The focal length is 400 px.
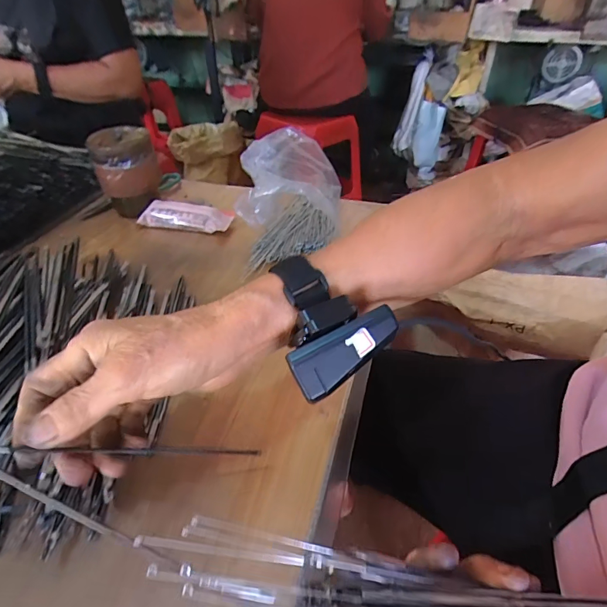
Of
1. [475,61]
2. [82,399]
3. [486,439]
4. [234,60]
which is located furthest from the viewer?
[234,60]

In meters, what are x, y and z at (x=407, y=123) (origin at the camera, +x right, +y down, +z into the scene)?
(0.497, -0.860, 1.918)

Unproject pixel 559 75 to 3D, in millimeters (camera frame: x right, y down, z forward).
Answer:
(1143, -1018, 1791)

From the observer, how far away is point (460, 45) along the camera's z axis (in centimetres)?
182.0

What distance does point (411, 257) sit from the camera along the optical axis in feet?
0.89

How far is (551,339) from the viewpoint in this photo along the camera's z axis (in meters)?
0.53

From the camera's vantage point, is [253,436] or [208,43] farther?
[208,43]

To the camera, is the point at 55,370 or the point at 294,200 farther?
the point at 294,200

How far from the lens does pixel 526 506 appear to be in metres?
0.32

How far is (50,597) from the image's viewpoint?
230 mm

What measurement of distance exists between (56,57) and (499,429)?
3.733 ft

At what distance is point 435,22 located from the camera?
172.0 cm

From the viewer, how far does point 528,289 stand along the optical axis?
0.54 metres

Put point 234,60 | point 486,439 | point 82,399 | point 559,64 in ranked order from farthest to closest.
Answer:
point 234,60, point 559,64, point 486,439, point 82,399

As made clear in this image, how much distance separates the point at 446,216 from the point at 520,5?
83.82 inches

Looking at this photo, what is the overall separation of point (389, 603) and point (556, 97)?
7.072ft

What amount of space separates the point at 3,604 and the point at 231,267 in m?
0.36

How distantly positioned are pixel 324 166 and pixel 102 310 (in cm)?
37.5

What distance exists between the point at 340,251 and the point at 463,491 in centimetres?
24.6

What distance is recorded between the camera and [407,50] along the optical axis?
5.866 feet

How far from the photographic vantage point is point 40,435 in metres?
0.21

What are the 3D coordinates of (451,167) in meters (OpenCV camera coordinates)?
(0.788, -0.725, 2.138)
